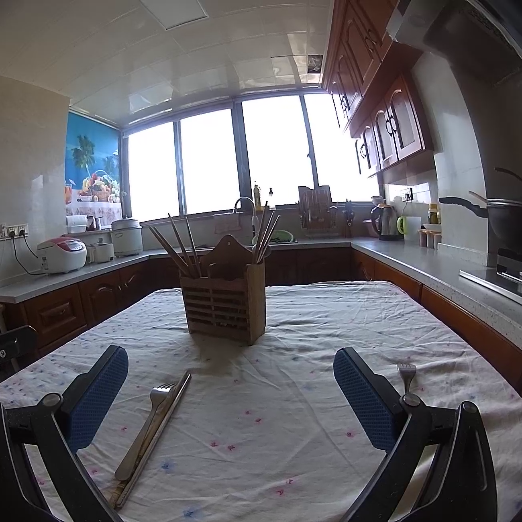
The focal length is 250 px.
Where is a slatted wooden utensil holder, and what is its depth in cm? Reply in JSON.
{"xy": [220, 307], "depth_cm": 43.5}
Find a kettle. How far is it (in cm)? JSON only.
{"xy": [383, 214], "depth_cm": 137.6}
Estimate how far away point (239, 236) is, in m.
2.124
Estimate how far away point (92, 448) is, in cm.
18.3
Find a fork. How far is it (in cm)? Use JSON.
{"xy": [160, 392], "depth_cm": 27.3}
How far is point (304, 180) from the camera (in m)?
2.097
